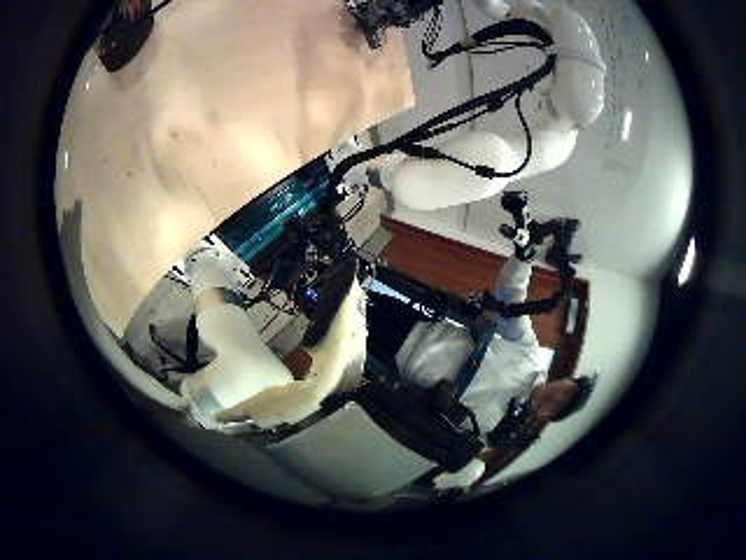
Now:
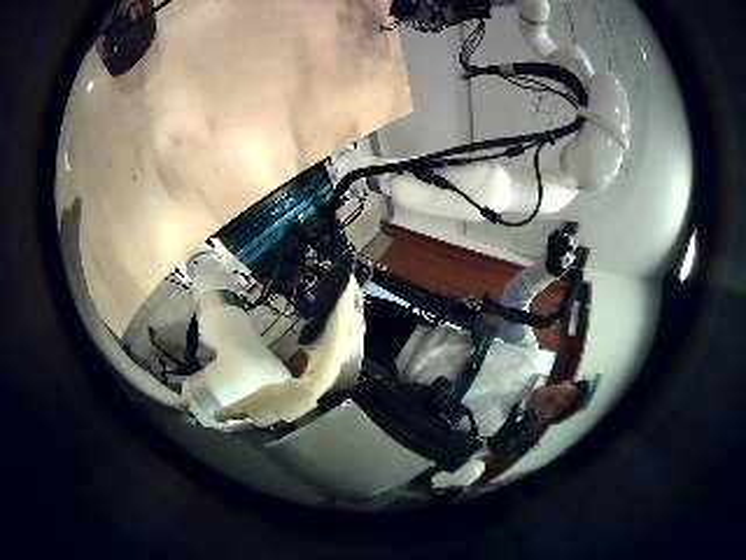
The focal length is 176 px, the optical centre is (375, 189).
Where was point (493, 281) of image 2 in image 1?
[491, 276]
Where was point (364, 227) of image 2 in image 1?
[364, 222]
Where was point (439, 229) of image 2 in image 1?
[439, 225]
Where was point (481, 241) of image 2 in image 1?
[480, 237]
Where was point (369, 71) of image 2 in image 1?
[367, 64]
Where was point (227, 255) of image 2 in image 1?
[226, 252]
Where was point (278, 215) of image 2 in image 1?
[277, 211]
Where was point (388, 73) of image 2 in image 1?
[387, 66]
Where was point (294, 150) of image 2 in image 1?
[294, 144]
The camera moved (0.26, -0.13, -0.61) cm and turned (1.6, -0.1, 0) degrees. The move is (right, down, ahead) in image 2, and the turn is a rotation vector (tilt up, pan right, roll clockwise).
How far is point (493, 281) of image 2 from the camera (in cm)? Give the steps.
In image 1: (491, 276)
Lens distortion: too large to triangulate
Estimated depth ≈ 112.1 cm
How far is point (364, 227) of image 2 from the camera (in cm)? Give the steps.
In image 1: (364, 222)
Lens distortion: small
With the camera's turn undone = (364, 222) rotated by (-1.6, 0.1, 0) degrees = (364, 227)
Parallax in x = 364 - 364 = 0 px, too small to triangulate
Estimated depth ≈ 174.4 cm
